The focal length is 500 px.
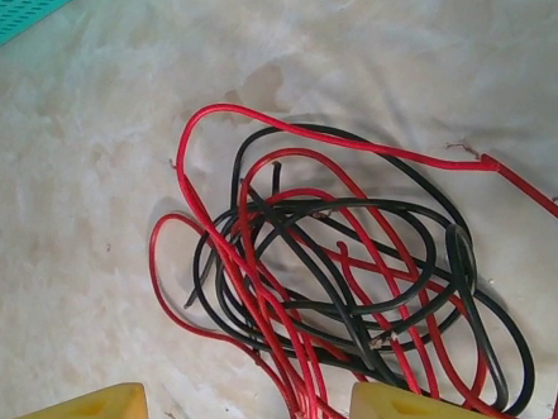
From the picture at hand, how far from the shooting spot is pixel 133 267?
31.8cm

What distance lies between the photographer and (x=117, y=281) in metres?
0.33

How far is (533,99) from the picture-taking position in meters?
0.18

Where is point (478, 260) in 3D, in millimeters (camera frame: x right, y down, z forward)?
(74, 19, 190)

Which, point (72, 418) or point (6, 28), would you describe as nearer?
point (72, 418)

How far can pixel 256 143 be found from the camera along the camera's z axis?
0.26 metres

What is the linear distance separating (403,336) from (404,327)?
30 mm

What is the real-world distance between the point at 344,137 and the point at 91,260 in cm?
21.7

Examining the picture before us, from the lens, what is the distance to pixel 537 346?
0.18 metres

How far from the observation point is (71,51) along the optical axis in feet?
1.22

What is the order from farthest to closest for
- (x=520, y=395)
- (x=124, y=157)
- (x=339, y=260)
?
(x=124, y=157), (x=339, y=260), (x=520, y=395)

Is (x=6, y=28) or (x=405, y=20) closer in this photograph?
(x=405, y=20)

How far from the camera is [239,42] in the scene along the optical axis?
0.873ft

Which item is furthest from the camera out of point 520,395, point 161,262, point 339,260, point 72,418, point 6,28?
point 6,28

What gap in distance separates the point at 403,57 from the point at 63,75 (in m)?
0.28

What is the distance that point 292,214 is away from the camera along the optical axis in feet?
0.69

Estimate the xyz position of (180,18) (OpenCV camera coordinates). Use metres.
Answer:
(-0.059, -0.114, 0.295)

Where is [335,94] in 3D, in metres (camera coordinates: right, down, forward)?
(0.025, -0.052, 0.229)

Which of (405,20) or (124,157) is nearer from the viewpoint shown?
(405,20)

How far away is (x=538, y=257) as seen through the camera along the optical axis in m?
0.18

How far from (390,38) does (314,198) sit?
3.01 inches

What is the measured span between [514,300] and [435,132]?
6.9cm
